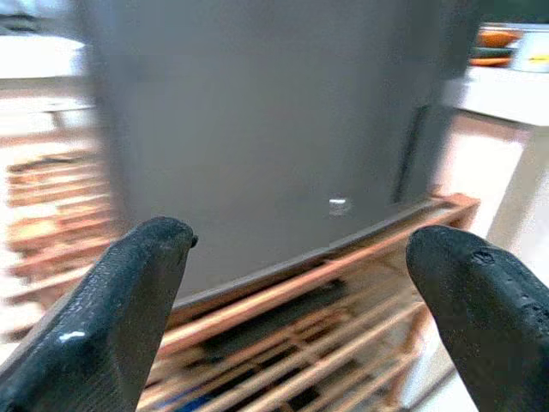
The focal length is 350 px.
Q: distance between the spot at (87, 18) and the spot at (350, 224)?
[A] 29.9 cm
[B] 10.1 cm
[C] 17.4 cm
[A] 29.9 cm
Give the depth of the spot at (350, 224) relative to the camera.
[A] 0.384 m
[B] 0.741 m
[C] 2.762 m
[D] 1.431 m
[A] 0.384 m
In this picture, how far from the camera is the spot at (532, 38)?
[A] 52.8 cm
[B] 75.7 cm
[B] 75.7 cm
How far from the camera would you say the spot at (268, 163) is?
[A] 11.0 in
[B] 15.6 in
[A] 11.0 in
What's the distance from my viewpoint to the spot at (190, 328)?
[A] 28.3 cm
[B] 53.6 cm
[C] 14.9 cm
[A] 28.3 cm
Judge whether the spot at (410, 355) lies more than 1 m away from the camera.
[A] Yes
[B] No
[B] No
